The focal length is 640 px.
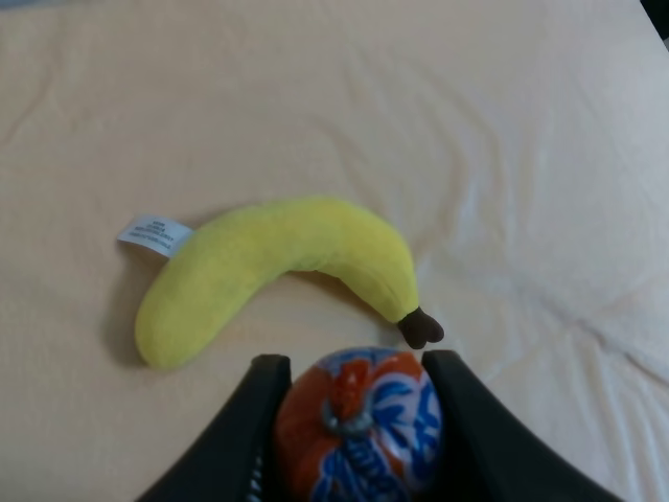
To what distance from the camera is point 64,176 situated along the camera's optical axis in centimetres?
34.3

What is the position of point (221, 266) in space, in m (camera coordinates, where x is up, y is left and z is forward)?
(-0.007, 0.058, 0.315)

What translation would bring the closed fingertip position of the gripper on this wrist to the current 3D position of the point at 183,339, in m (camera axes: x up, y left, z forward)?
(-0.015, 0.078, 0.190)

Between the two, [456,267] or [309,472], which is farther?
[456,267]

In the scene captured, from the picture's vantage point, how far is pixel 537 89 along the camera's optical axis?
0.531 meters

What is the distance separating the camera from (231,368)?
1.142 ft

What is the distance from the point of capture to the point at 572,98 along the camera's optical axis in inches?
21.51

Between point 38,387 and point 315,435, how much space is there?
259 mm

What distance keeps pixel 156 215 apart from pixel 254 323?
3.20 inches

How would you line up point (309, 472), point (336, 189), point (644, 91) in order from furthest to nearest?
point (644, 91), point (336, 189), point (309, 472)

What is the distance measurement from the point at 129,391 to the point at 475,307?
0.746 feet

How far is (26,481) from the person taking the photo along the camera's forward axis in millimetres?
292

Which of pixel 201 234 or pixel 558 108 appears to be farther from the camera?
pixel 558 108

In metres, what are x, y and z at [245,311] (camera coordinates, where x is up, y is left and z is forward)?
(-0.034, 0.052, 0.361)

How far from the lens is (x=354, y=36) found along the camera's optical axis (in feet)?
1.524

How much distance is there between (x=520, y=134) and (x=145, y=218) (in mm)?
302

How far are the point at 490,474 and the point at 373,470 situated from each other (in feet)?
0.055

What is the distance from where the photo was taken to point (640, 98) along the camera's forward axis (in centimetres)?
58.8

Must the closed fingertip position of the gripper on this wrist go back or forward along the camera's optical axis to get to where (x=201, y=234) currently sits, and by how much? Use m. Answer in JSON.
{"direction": "forward", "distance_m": 0.206}

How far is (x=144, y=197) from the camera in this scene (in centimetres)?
35.8

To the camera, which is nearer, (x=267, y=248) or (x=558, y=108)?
(x=267, y=248)

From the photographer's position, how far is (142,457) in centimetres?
31.6

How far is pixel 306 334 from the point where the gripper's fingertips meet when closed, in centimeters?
25.5

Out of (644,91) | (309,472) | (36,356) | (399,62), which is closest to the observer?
(309,472)

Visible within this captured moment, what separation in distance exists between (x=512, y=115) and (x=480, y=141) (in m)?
0.046

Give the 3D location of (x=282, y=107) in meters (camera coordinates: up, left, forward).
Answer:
(0.095, 0.036, 0.418)

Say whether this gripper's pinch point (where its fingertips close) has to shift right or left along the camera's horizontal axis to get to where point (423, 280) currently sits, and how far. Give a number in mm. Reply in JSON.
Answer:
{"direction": "right", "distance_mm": 53}
